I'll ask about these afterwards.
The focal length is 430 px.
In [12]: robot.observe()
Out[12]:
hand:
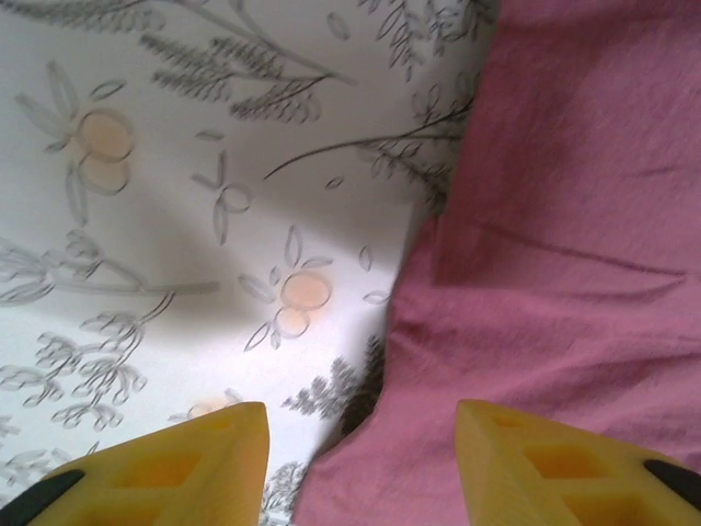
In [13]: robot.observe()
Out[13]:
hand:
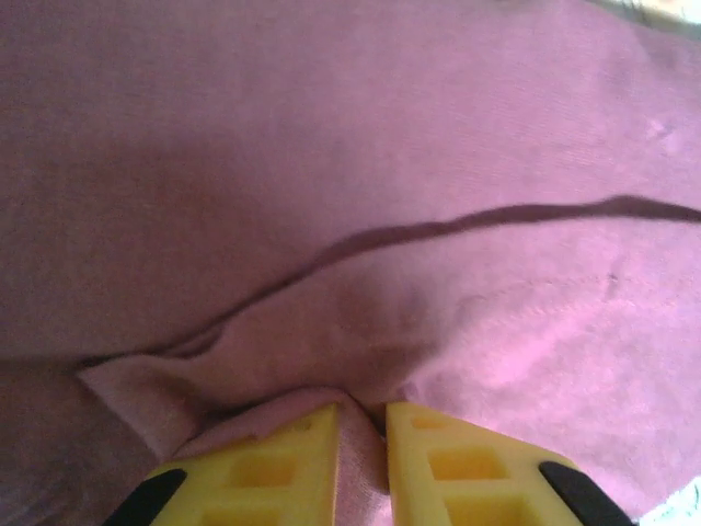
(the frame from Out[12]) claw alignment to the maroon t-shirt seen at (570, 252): Right 4.6 centimetres, up 3.3 centimetres
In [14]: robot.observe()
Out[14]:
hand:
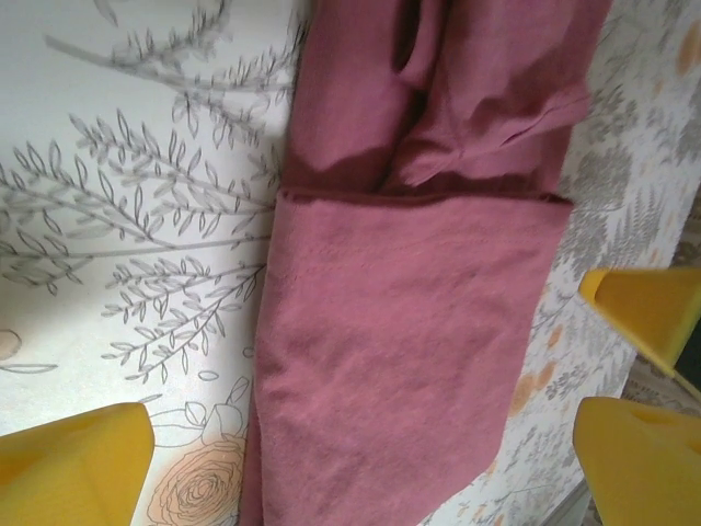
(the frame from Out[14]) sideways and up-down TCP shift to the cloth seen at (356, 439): Left 0.1 centimetres, down 6.7 centimetres
